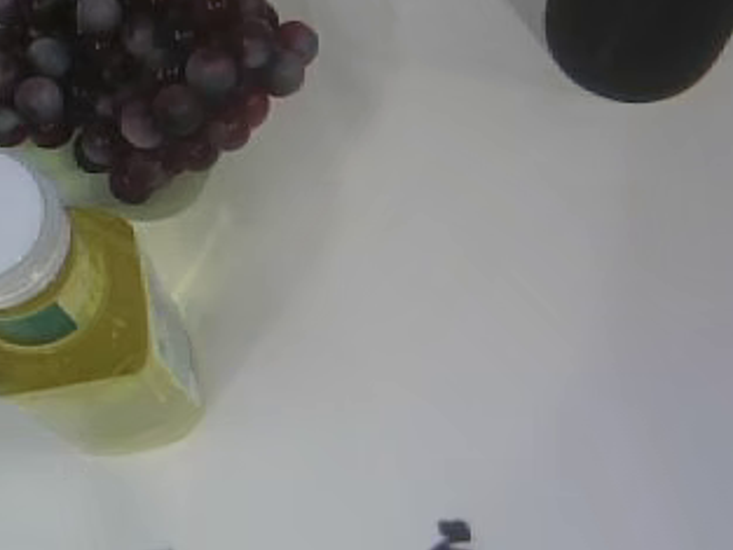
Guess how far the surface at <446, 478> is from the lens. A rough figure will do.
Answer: 472 millimetres.
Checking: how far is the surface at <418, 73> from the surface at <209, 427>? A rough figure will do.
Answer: Best guess: 187 millimetres.
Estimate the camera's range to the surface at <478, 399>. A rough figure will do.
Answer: Somewhere near 483 millimetres.
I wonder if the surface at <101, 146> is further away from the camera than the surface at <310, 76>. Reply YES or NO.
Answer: NO.
